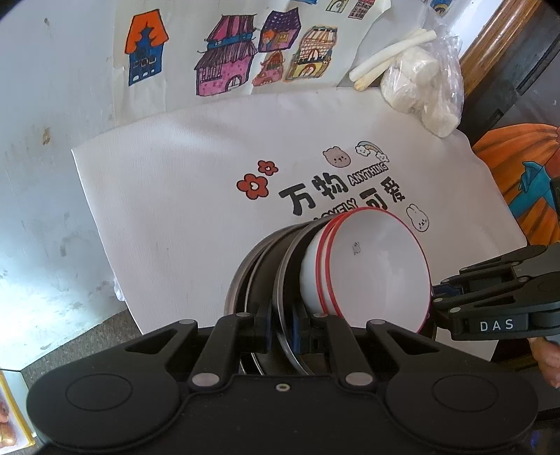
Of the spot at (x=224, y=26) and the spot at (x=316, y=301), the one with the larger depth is the spot at (x=224, y=26).
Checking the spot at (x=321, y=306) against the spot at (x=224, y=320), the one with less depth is the spot at (x=224, y=320).
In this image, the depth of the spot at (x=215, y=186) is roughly 23.5cm.
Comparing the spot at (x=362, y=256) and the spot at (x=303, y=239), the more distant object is the spot at (x=362, y=256).
